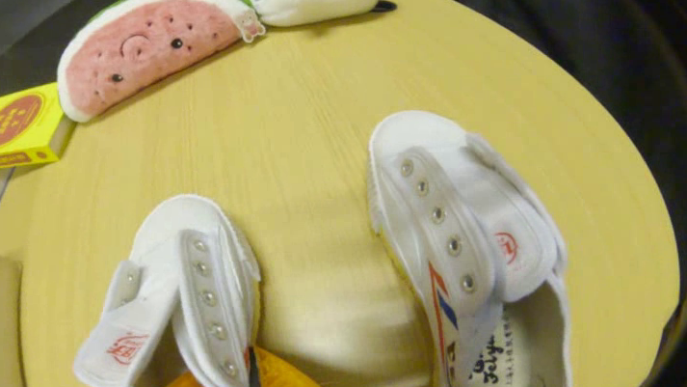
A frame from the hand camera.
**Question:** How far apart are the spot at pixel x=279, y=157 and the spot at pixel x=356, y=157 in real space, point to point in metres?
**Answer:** 0.063

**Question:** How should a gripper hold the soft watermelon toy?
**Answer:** Gently, around its middle

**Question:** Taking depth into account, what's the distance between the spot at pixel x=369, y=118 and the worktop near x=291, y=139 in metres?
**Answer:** 0.071

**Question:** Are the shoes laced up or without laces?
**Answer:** Without laces

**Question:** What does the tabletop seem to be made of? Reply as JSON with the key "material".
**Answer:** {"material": "wood"}

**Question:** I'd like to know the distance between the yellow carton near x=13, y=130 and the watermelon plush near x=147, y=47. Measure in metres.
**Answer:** 0.276

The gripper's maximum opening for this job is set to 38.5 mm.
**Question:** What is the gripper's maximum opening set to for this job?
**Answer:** The gripper's maximum opening is set to 38.5 mm.

